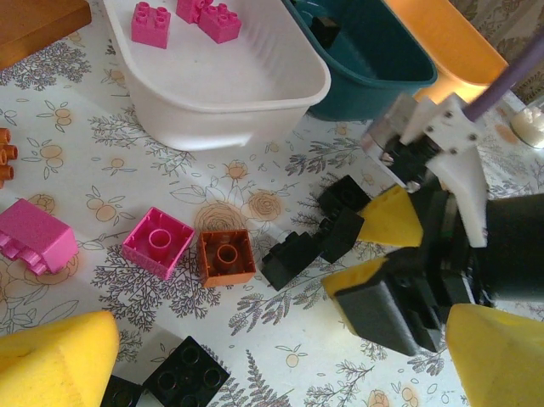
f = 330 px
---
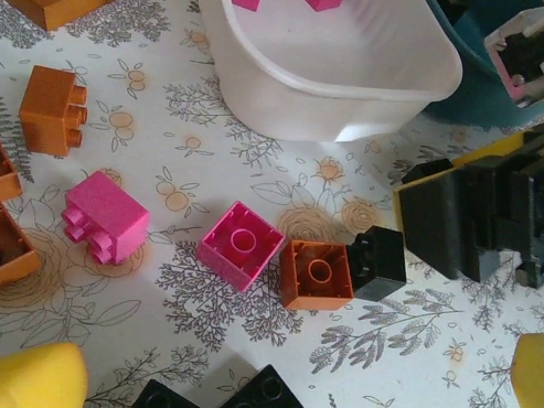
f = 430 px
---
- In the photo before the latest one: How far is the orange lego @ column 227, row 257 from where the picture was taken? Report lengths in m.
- About 0.219 m.
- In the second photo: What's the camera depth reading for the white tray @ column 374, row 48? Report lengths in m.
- About 0.353 m.
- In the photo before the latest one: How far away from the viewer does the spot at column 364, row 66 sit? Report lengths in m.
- About 0.430 m.
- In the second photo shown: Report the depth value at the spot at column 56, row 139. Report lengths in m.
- About 0.217 m.
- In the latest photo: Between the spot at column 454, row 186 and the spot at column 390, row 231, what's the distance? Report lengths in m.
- About 0.044 m.
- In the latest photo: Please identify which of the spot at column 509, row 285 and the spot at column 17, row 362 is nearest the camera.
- The spot at column 17, row 362.
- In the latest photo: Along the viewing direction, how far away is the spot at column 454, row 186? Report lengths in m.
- About 0.208 m.
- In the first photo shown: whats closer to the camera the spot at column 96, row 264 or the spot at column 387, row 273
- The spot at column 387, row 273.
